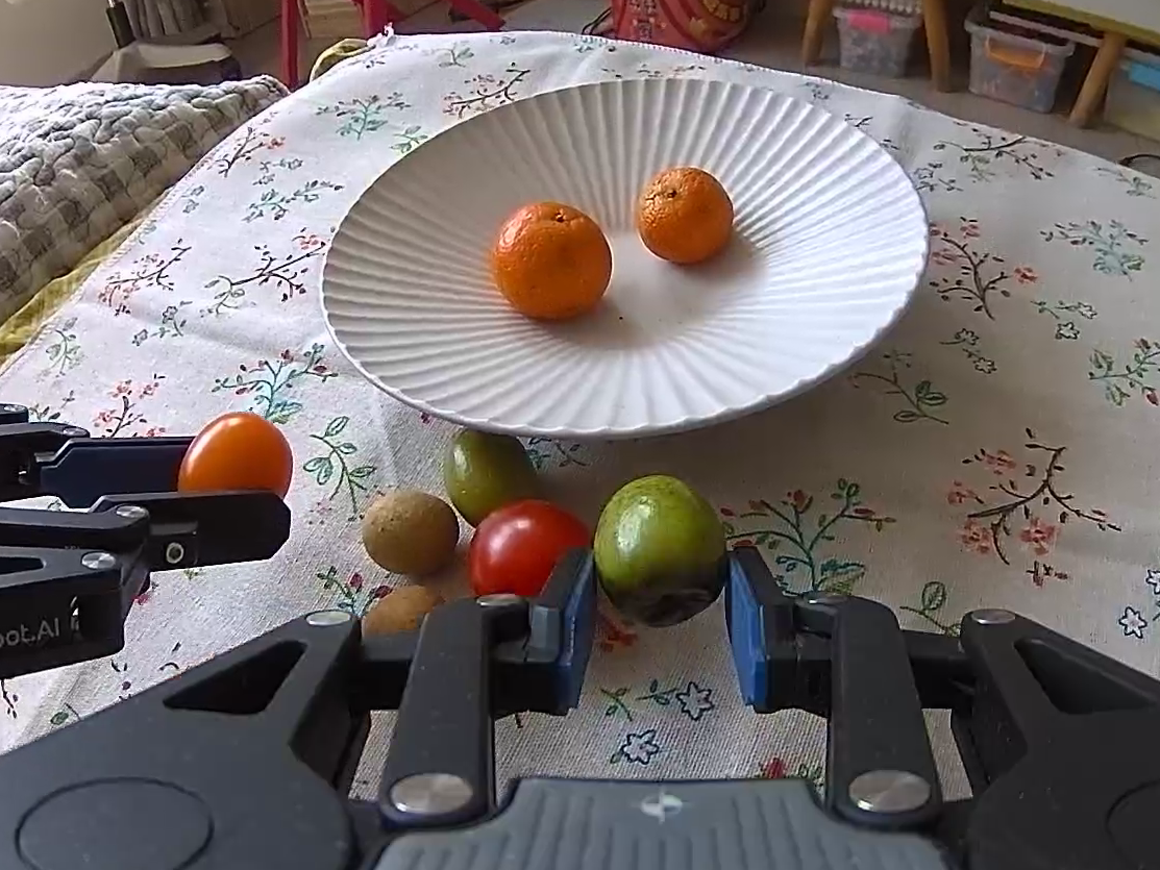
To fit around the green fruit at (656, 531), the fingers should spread 0.024 metres.
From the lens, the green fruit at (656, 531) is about 0.137 metres away.
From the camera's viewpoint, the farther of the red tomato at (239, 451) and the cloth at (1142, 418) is the cloth.
